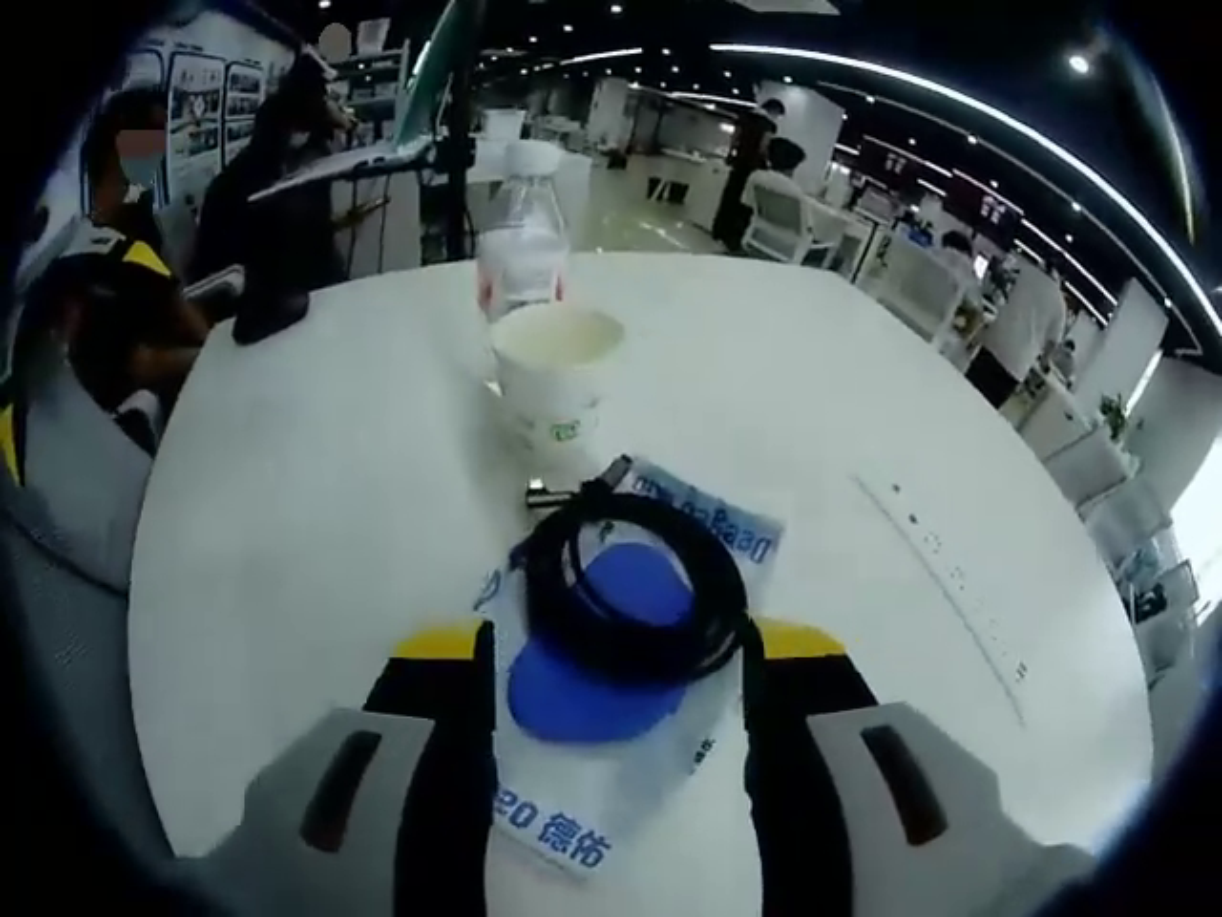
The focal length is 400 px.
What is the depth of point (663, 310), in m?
0.43
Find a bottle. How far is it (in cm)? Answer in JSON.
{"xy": [524, 243], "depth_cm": 21.1}
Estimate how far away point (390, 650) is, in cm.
15.4
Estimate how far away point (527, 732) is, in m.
0.14
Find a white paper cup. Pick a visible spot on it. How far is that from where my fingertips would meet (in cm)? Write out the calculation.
Where the fingertips would meet: pixel (651, 616), depth ≈ 12.8 cm
White paper cup: pixel (554, 348), depth ≈ 20.4 cm
Forward = object depth - fingertip depth = 20.4 - 12.8 = 7.6 cm
Right of the fingertips ≈ -4.4 cm
Down from the fingertips ≈ -10.9 cm
Distance = √(forward² + right² + down²) = √(7.6² + (-4.4)² + (-10.9)²) = 14.0 cm
